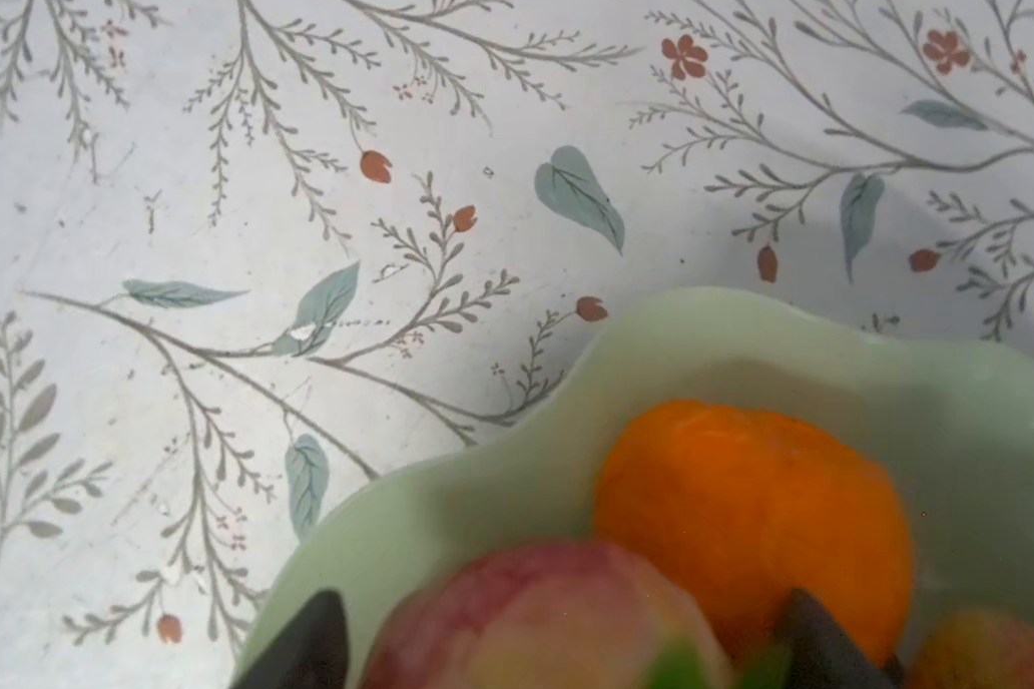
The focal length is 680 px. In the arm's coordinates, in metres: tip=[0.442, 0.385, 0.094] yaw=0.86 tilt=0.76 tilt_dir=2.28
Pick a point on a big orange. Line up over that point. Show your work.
Big orange: at (742, 500)
Where the gripper would land: (557, 629)
Gap right in the image ~ 0.029 m
Gap up in the image ~ 0.016 m
Image right, in the arm's axes = (cos(yaw), sin(yaw)) = (cos(0.86), sin(0.86)) = (0.652, 0.758)
Image up, in the arm's axes = (-sin(yaw), cos(yaw)) = (-0.758, 0.652)
Move = gap right * image right + gap up * image up = 0.029 * (0.652, 0.758) + 0.016 * (-0.758, 0.652) = (0.007, 0.032) m
New position = tip + move = (0.442, 0.385) + (0.007, 0.032) = (0.449, 0.417) m
Length of the move = sqrt(0.007**2 + 0.032**2) = 0.033 m
Already lined up (within 0.02 m)? 0.033 >= 0.02, so no
